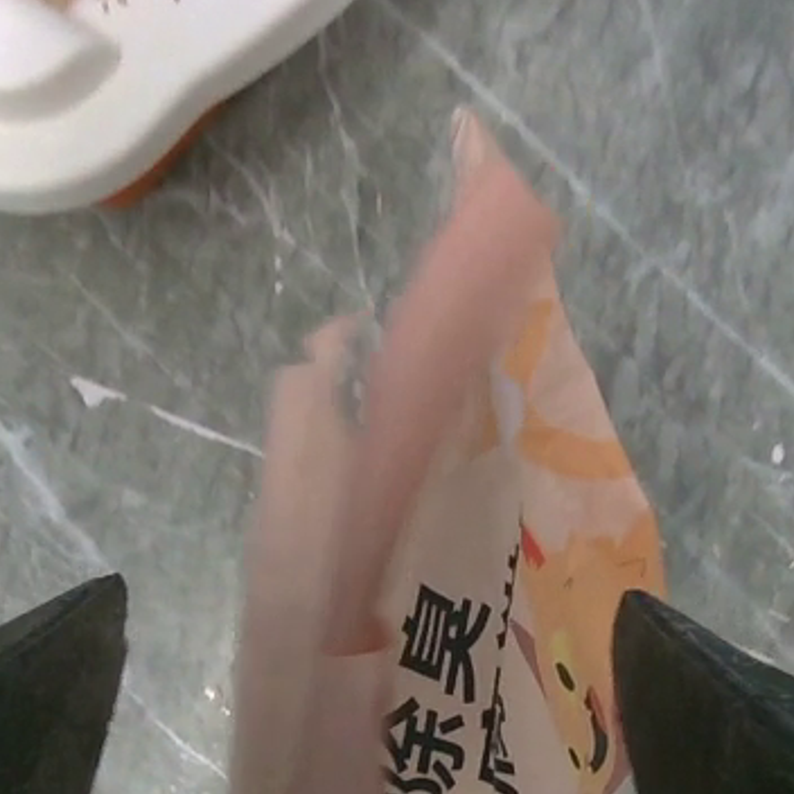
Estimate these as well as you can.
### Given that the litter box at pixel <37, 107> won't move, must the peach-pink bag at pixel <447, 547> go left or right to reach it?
left

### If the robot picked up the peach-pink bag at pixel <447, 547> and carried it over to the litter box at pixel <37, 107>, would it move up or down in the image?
up

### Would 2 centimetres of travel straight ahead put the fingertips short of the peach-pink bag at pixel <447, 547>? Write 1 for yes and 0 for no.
1

